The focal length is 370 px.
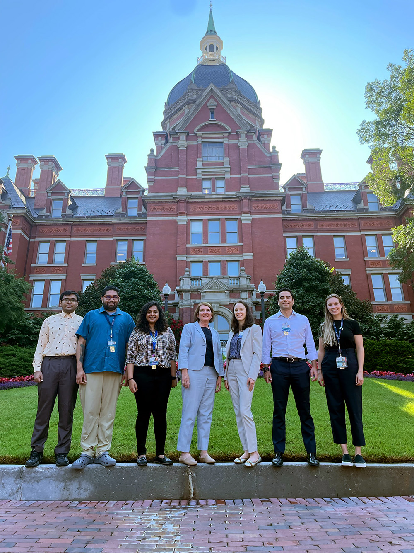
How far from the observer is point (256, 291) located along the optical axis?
1034 inches

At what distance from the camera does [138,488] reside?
4.90m

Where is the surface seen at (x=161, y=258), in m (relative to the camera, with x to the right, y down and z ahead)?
(-3.32, -1.31, 27.17)

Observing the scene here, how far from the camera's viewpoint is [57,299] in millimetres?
29047

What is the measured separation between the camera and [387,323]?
25.3m

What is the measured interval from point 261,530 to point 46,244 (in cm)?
3049

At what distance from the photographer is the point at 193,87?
35.2 meters

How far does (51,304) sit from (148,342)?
84.4 ft

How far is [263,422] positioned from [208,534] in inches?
158

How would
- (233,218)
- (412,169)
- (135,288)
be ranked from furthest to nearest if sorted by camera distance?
1. (233,218)
2. (135,288)
3. (412,169)

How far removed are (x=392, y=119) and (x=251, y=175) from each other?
38.7 ft

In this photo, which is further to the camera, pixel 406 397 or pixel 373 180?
pixel 373 180

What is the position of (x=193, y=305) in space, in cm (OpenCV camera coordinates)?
(-92, 190, 2470)

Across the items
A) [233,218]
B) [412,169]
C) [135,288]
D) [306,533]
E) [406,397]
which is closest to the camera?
[306,533]

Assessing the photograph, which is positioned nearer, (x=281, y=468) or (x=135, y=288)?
(x=281, y=468)

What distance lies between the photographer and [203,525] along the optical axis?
3971 millimetres

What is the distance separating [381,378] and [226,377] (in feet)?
37.0

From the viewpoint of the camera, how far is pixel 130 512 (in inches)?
172

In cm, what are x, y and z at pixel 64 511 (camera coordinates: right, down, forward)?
(-169, 278, 443)

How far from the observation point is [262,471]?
5.04 meters

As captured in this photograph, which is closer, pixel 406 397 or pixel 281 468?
pixel 281 468

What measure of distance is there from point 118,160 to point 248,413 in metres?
35.7

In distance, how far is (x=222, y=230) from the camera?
27.5 meters
